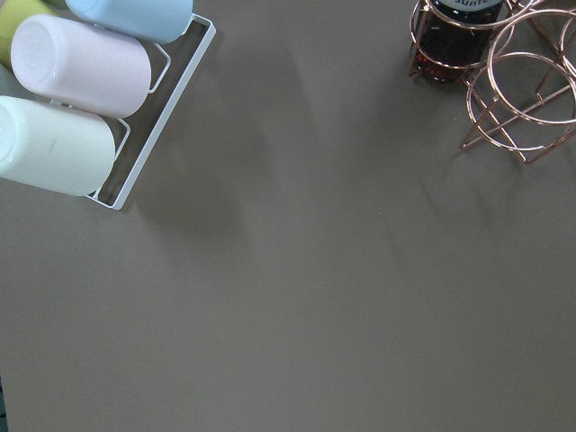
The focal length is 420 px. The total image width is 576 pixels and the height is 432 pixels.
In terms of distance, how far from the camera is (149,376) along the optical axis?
42.0cm

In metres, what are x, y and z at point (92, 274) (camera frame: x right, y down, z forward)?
(-0.209, 0.059, 0.446)

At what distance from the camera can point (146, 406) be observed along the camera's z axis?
16.37 inches

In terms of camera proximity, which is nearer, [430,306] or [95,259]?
[430,306]

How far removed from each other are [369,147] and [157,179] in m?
0.23

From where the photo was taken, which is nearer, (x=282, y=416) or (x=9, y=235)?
(x=282, y=416)

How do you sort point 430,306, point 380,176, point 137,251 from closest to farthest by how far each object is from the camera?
point 430,306 → point 380,176 → point 137,251

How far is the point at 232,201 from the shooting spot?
434mm

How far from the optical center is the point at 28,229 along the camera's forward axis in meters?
0.47

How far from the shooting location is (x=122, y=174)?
0.46 metres

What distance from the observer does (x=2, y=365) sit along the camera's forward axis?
0.45 meters

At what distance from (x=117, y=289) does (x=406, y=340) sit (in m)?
0.29

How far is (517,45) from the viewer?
16.21 inches

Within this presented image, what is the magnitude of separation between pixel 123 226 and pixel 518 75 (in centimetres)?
43.0

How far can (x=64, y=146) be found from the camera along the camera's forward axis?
0.32m

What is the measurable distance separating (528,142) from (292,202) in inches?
9.18

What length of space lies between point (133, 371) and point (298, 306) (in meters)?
0.18

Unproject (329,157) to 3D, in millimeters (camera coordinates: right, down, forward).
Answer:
(42, -61, 424)

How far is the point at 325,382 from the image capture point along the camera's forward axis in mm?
393

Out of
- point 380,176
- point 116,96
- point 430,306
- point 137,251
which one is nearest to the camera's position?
point 116,96

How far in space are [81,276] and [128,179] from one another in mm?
116

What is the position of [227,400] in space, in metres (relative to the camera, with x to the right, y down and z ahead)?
(-0.059, 0.177, 0.405)
